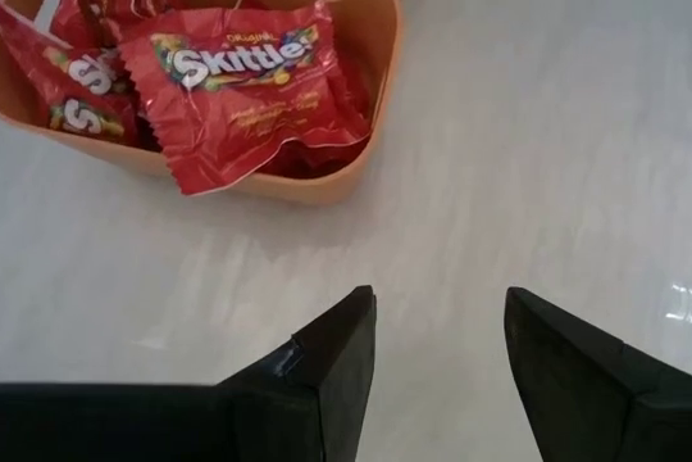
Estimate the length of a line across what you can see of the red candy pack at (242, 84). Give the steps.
Physical span ≈ 7.2 cm
Edge pixels: (148, 116), (335, 53)
Span in the image = √((335 − 148)² + (116 − 53)²) = 197 px
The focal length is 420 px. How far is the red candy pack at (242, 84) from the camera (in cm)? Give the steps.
Depth = focal length × physical span ÷ span in the image = 420 × 7.2 ÷ 197 = 15.4 cm
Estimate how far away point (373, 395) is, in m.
0.196
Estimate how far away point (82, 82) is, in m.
0.154
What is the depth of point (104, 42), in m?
0.172
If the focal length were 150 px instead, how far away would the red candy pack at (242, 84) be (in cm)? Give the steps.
Depth = focal length × physical span ÷ span in the image = 150 × 7.2 ÷ 197 = 5.5 cm
